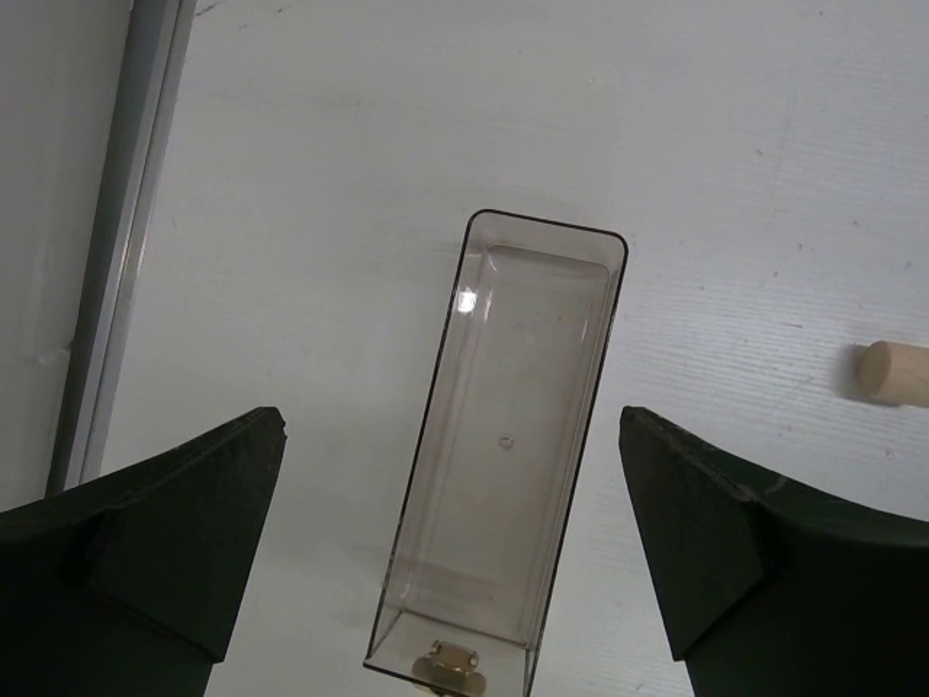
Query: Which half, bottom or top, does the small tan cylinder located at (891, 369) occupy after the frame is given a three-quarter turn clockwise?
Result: top
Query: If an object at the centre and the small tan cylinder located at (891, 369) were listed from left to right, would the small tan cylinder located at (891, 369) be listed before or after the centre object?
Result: after
